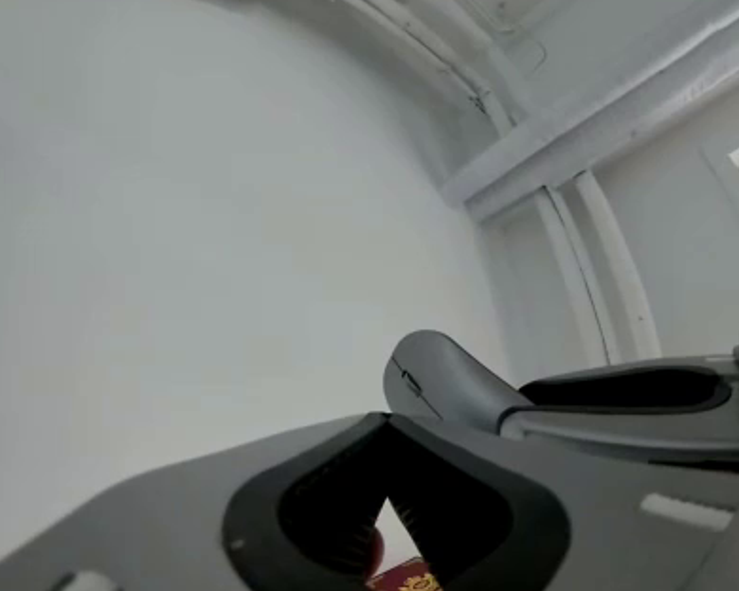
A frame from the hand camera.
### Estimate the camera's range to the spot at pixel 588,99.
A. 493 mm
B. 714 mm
B.

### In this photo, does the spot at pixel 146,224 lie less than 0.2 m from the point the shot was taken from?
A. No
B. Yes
A.

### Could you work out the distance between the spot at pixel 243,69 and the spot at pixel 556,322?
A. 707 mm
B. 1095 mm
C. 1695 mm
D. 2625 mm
C.

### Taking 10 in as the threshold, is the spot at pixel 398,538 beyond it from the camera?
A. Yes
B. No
A.

